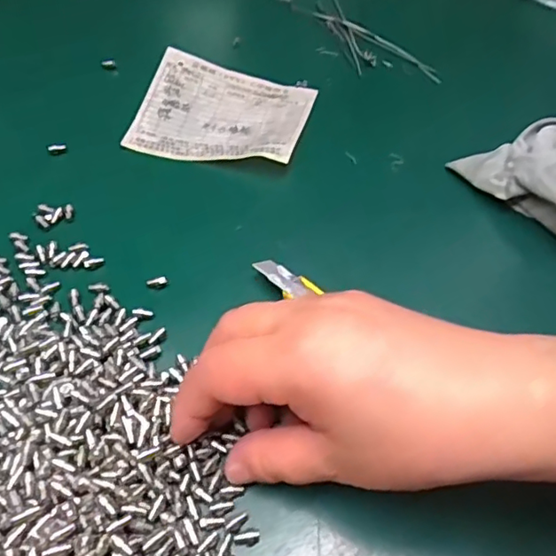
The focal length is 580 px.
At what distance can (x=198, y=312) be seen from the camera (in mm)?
296

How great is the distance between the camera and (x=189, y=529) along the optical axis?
0.236 metres

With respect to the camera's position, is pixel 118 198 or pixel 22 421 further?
pixel 118 198

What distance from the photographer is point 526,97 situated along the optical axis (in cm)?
56.2

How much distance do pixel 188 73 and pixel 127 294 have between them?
0.581 feet

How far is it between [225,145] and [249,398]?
199 mm

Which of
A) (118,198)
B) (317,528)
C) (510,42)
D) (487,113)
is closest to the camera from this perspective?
(317,528)

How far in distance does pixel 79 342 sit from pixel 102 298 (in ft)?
0.091

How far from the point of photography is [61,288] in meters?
0.302

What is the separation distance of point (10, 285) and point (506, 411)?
0.240 meters

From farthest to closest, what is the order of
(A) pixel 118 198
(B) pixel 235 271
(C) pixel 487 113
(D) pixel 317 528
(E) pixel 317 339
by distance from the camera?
(C) pixel 487 113, (A) pixel 118 198, (B) pixel 235 271, (D) pixel 317 528, (E) pixel 317 339

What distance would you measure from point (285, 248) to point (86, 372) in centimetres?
12.1

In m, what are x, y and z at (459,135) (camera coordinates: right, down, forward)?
(0.206, -0.162, 0.642)

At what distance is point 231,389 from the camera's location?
214 mm

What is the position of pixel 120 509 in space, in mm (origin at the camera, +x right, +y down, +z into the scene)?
(-61, 89, 232)

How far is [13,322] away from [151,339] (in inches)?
2.67

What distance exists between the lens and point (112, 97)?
396mm

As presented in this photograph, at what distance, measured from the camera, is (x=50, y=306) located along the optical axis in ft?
0.962

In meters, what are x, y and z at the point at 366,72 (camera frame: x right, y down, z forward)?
(0.065, -0.152, 0.417)

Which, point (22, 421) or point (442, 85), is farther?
point (442, 85)

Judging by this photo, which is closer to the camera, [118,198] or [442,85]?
[118,198]

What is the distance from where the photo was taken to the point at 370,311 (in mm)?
216

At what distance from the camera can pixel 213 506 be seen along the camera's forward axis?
240 mm
